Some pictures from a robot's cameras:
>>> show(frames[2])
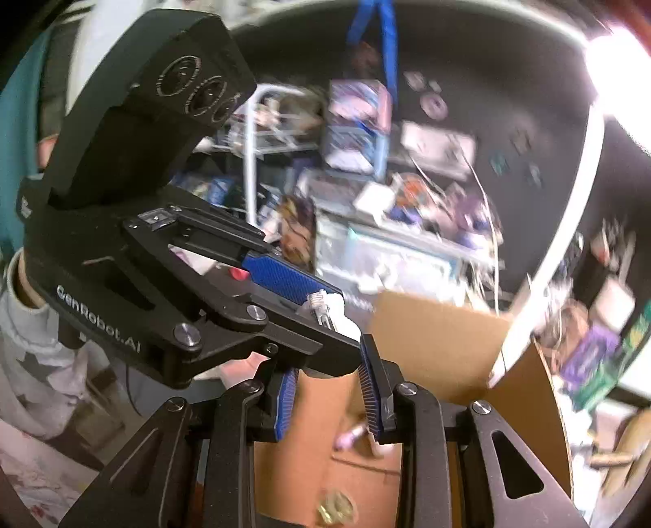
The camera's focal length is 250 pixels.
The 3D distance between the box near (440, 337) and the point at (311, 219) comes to 34.5 centimetres.
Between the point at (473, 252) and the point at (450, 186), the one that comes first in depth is the point at (473, 252).
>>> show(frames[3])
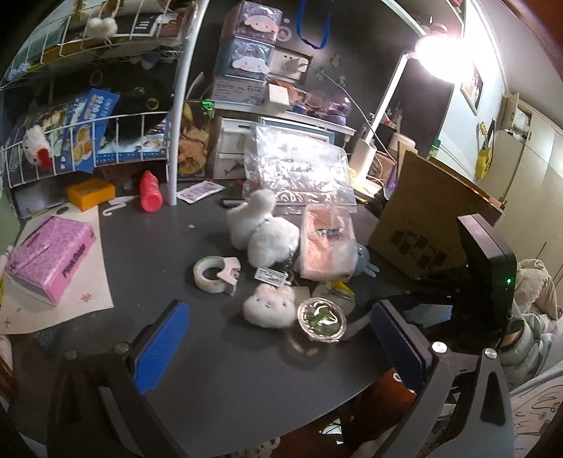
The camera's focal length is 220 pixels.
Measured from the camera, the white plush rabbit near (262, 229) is 22.7 centimetres away.
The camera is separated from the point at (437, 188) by 20.6 centimetres.
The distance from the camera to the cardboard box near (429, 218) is 23.7 centimetres.
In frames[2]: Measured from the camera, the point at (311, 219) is 46.9 centimetres away.
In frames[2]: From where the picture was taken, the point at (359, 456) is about 21.9 centimetres away.
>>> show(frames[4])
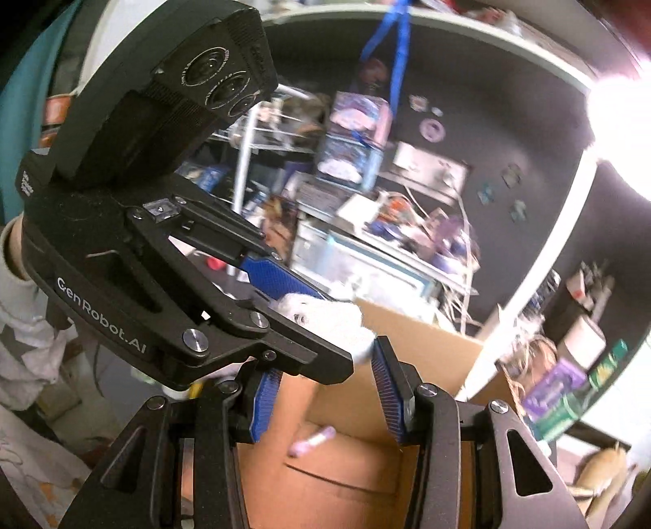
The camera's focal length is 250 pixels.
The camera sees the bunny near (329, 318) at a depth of 11.6 centimetres.
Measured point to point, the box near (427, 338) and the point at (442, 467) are 16.3 centimetres apart.
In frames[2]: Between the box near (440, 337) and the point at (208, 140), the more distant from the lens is the point at (208, 140).
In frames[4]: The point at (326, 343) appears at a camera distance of 9.8 centimetres.
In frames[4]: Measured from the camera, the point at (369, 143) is 38.0 centimetres away.
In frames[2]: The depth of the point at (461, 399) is 20.2 centimetres.
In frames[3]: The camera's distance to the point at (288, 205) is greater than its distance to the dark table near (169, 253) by 13.3 centimetres.
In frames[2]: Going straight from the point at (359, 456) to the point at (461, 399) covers 12.4 centimetres.
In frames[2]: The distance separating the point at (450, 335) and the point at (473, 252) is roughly 19.4 centimetres.
